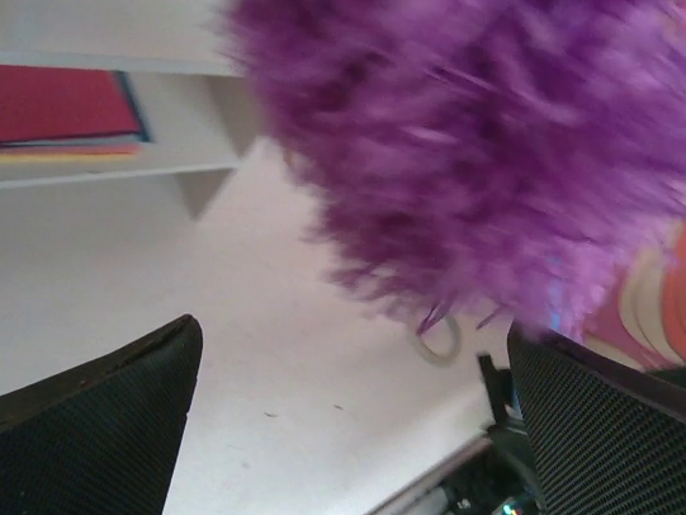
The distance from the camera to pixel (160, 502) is 0.119 m.
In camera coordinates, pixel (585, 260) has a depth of 0.107 m.
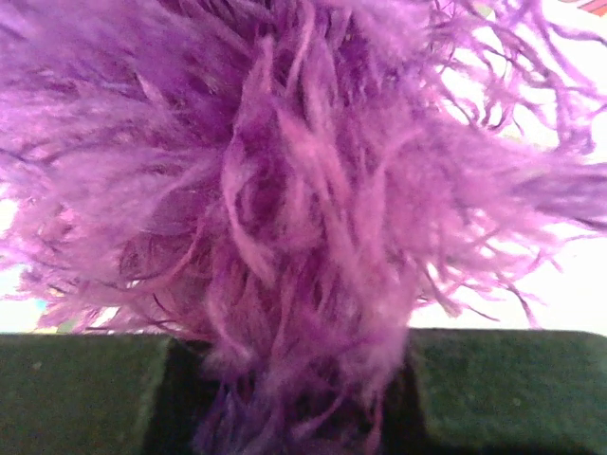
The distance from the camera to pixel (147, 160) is 0.067 m.
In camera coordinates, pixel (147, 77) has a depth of 0.066 m.
